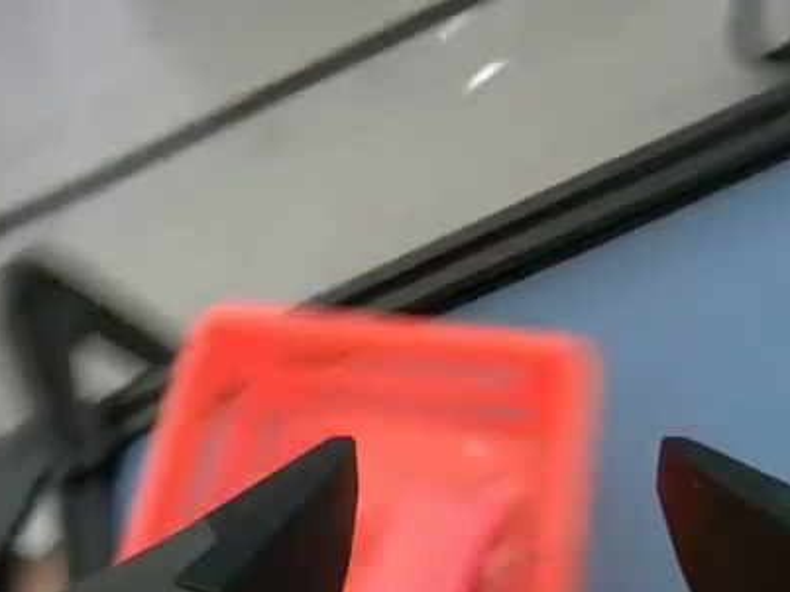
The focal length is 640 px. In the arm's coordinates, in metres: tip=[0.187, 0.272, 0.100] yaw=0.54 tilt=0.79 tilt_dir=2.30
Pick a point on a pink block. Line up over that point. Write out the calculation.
Pink block: pixel (437, 561)
Where the gripper would land: (536, 531)
Gap right in the picture ≈ -0.028 m
Gap up in the picture ≈ -0.006 m
Picture right, in the arm's axes = (cos(yaw), sin(yaw)) = (cos(0.54), sin(0.54)) = (0.858, 0.514)
Picture up, in the arm's axes = (-sin(yaw), cos(yaw)) = (-0.514, 0.858)
Move = gap right * picture right + gap up * picture up = -0.028 * (0.858, 0.514) + (-0.006) * (-0.514, 0.858) = (-0.021, -0.020) m
New position = tip + move = (0.187, 0.272) + (-0.021, -0.020) = (0.166, 0.252) m
Length of the move = sqrt((-0.021)^2 + (-0.020)^2) = 0.029 m
Lined up before moving (within 0.02 m)? 0.029 >= 0.02, so no
